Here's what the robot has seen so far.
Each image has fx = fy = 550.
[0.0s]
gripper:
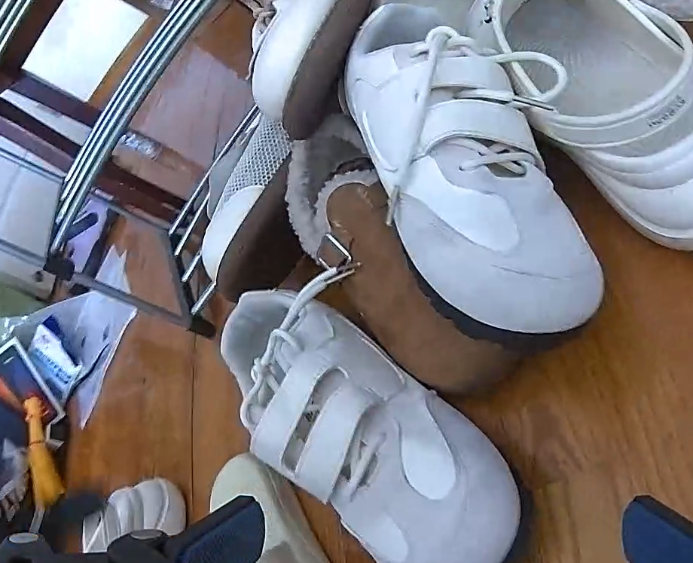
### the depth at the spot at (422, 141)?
280 mm.

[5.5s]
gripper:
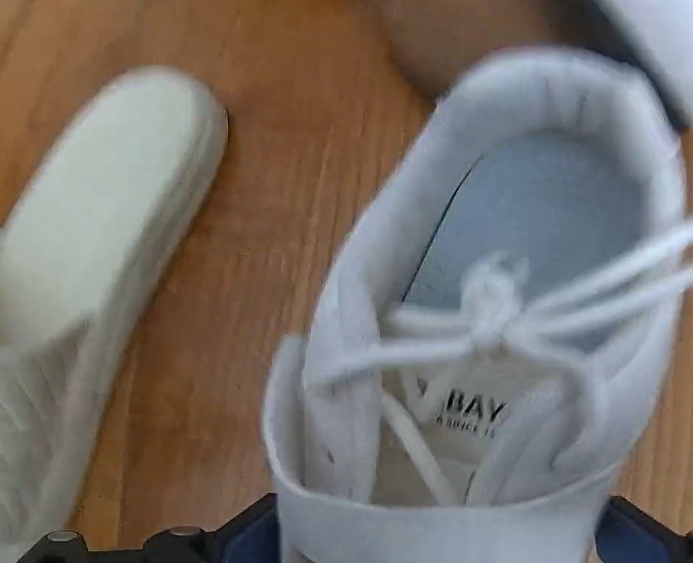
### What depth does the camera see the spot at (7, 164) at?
291 mm.

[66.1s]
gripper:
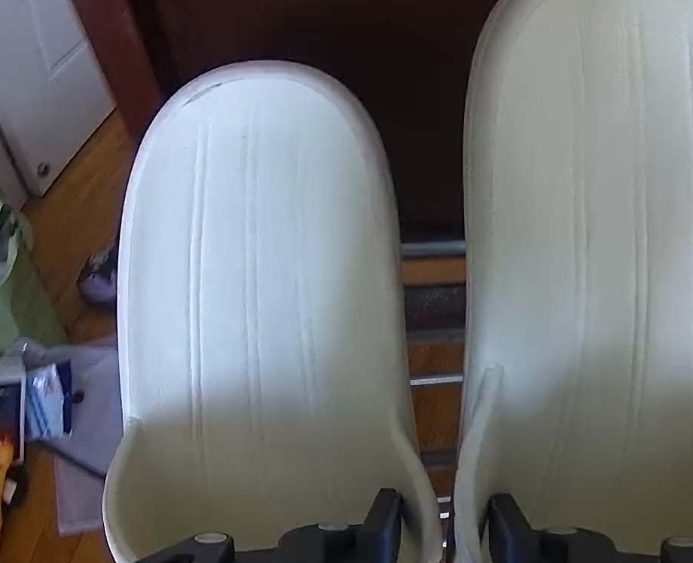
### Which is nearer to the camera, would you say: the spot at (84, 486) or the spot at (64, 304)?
The spot at (84, 486).

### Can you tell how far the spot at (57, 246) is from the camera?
1017 mm.

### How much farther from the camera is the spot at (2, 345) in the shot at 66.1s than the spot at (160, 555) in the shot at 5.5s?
590 mm.

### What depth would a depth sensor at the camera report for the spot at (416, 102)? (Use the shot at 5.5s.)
231 mm.

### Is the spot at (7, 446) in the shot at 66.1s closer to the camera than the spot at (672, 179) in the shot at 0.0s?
No.

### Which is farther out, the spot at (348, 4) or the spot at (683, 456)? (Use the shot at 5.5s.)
The spot at (348, 4).

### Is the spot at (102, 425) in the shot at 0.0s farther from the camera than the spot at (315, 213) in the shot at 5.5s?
Yes.

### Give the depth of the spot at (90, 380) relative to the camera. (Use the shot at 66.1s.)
822 mm.

